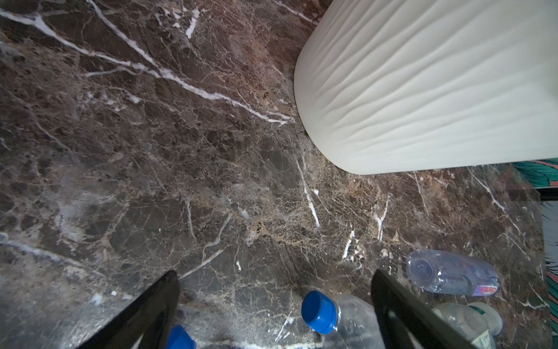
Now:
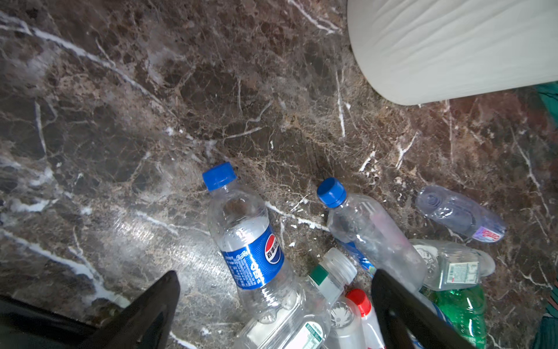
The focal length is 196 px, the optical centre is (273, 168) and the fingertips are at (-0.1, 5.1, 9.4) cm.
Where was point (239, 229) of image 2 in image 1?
out of view
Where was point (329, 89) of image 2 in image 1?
[293, 180]
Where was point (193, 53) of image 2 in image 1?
[125, 189]
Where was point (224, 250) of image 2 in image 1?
out of view
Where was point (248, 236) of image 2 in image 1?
out of view
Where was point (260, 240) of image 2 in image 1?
out of view
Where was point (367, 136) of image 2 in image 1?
[342, 216]
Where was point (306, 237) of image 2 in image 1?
out of view
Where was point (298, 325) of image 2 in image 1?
out of view
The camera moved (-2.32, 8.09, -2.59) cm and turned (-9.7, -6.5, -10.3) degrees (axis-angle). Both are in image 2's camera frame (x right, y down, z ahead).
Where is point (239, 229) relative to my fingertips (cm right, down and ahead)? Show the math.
Match in image 1: out of view, so can't triangulate
Depth by eye ≈ 18.0 cm
Right of the camera ≈ -3.2 cm
Down from the camera ≈ 5.2 cm
Offset = (right, down, depth) - fingertips = (-3.2, 5.2, 18.0) - (-0.1, 5.1, 9.4) = (-3.1, 0.1, 8.6) cm
Would closing now pinch that exact spot? no
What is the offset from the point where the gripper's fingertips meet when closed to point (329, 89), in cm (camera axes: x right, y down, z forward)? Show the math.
Match in image 1: (293, 180)
Lens distortion: small, but non-square pixels can throw off triangulation
Depth by eye ≈ 26.8 cm
Right of the camera ≈ 7.6 cm
Down from the camera ≈ -10.1 cm
Offset = (right, down, depth) - fingertips = (7.6, -10.1, 26.8) - (-0.1, 5.1, 9.4) = (7.7, -15.2, 17.4) cm
Would closing now pinch that exact spot? no
